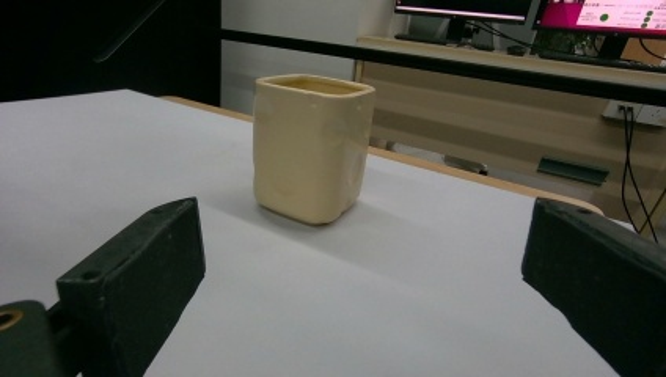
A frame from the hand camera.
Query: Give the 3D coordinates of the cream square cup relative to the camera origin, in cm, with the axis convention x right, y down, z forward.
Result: (-1.5, -2.2, 25.5)
